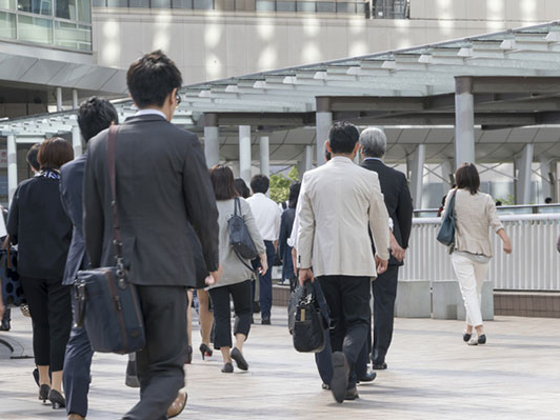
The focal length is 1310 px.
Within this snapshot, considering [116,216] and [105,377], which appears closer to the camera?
[116,216]

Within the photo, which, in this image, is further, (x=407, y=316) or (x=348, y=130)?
(x=407, y=316)

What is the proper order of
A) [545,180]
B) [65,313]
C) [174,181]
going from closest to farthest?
1. [174,181]
2. [65,313]
3. [545,180]

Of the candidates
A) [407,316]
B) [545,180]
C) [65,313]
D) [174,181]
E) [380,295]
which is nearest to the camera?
[174,181]

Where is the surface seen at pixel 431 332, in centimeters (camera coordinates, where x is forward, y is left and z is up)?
(1511, -174, -141)

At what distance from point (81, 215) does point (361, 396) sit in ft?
8.63

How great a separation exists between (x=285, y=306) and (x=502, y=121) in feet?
43.0

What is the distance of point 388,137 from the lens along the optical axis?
166ft

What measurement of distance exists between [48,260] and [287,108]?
74.8 ft

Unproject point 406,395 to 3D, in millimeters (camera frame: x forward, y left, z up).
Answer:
(8997, -872, -1273)

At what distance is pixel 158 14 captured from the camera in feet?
210

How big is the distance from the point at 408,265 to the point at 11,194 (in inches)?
1011

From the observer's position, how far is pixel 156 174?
18.5ft

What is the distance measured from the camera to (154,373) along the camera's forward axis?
5622 mm

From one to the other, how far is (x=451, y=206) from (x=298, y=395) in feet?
15.3

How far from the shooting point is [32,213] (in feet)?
28.4

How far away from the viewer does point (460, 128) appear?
24.3 m

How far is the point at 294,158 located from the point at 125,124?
149ft

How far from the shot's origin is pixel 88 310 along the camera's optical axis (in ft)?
18.6

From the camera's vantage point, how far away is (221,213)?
11.7 m

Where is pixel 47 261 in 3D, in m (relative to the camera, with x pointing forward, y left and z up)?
(8.54, 1.52, -0.34)

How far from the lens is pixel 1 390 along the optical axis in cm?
986

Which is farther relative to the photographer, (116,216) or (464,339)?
(464,339)
